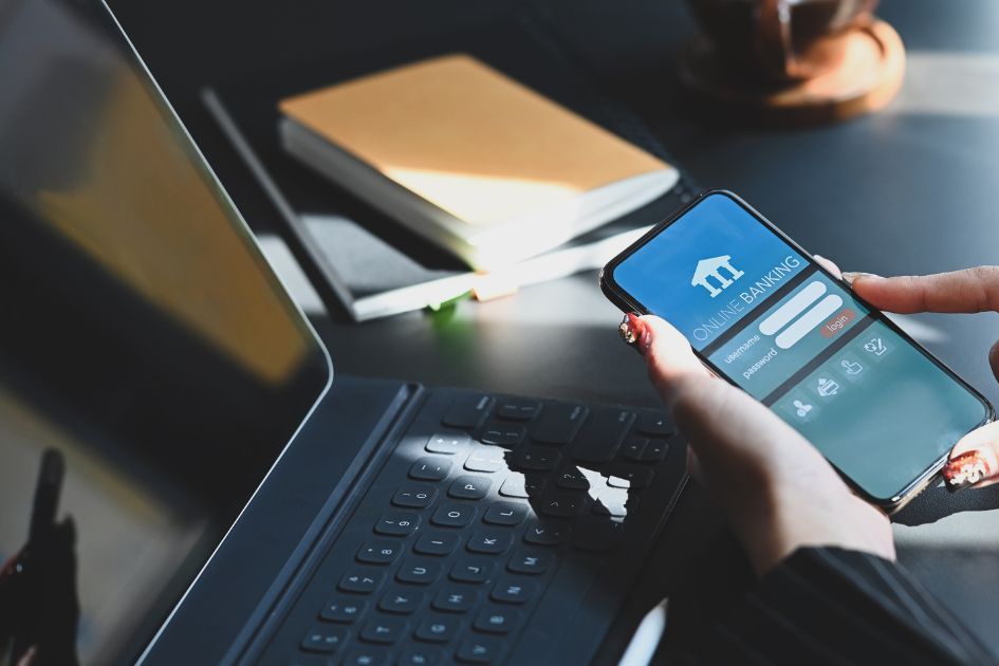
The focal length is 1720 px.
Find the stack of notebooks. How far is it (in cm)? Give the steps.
Location: (448, 169)
Endpoints: (239, 153), (691, 184)
Size in the image = sqrt((691 - 239)**2 + (184 - 153)**2) = 453 px
True size ~ 21.1 cm
Depth = focal length * true size / size in the image = 1720 * 21.1 / 453 = 80.1 cm
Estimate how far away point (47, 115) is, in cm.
60.4
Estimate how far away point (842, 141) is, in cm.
84.9
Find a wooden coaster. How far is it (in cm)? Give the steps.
Location: (808, 96)
Endpoints: (691, 91), (902, 71)
Size in the image = sqrt((902 - 691)**2 + (91 - 71)**2) = 212 px
True size ~ 10.6 cm
Depth = focal length * true size / size in the image = 1720 * 10.6 / 212 = 86.0 cm
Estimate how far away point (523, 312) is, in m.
0.750
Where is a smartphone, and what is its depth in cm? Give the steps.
Location: (798, 343)
Endpoints: (649, 233), (946, 457)
Size in the image = sqrt((946 - 649)**2 + (457 - 233)**2) = 372 px
True size ~ 14.2 cm
Depth = focal length * true size / size in the image = 1720 * 14.2 / 372 = 65.7 cm
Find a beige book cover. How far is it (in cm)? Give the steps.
Location: (475, 142)
Endpoints: (284, 100), (668, 184)
Size in the image = sqrt((668 - 284)**2 + (184 - 100)**2) = 393 px
True size ~ 18.6 cm
Depth = focal length * true size / size in the image = 1720 * 18.6 / 393 = 81.4 cm
